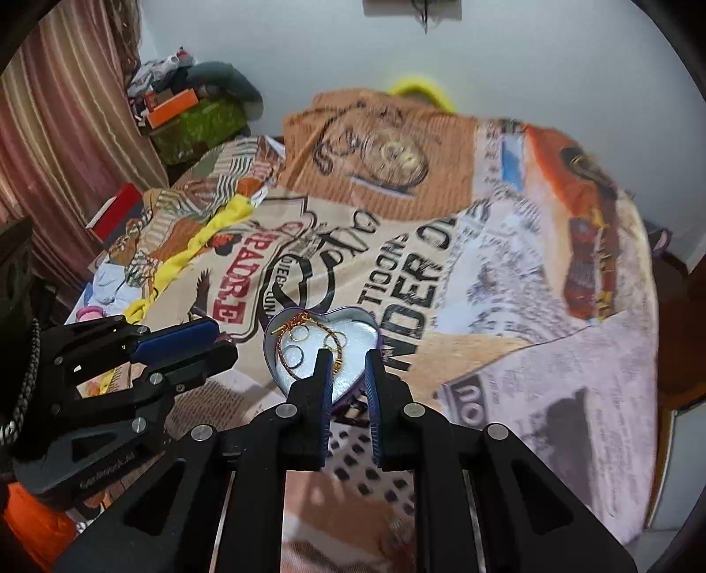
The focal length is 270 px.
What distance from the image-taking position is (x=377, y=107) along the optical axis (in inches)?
18.32

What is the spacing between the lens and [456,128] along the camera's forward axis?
0.507 m

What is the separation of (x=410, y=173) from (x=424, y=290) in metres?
0.288

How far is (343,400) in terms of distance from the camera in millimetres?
199

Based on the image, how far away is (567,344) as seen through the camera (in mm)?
193

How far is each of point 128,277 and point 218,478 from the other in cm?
77.7

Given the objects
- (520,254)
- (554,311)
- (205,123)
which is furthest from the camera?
(205,123)

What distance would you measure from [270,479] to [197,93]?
1602 mm

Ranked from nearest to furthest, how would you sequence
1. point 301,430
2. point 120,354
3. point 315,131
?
1. point 301,430
2. point 120,354
3. point 315,131

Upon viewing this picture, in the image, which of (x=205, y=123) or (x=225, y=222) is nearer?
(x=225, y=222)

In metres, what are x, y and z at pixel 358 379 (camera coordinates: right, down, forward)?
(0.011, 0.067, 0.201)

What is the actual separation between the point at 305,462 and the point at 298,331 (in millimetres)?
183

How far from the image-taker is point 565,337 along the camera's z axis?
198 millimetres

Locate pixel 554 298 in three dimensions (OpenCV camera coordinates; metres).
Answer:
(0.232, 0.007, 0.234)

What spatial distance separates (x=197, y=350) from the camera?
12.4cm

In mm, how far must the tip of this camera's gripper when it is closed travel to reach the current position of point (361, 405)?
104

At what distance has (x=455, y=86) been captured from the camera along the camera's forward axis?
0.870 meters

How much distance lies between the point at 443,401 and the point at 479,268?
15.4cm

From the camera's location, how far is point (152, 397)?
9.2cm

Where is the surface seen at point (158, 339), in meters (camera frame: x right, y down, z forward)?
(-0.104, 0.027, 0.125)

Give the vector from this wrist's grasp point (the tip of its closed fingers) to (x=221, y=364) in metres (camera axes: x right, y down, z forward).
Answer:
(-0.066, 0.002, 0.002)

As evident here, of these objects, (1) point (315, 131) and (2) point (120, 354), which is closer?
(2) point (120, 354)

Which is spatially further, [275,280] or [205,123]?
[205,123]

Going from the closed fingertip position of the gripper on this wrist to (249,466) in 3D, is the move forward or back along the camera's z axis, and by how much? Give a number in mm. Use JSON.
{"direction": "back", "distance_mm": 76}

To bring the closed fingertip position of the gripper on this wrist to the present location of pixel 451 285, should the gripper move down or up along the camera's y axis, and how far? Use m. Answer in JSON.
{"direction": "up", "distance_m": 0.042}

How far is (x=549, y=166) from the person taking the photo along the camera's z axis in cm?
39.6

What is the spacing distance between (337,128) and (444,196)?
23.3 cm
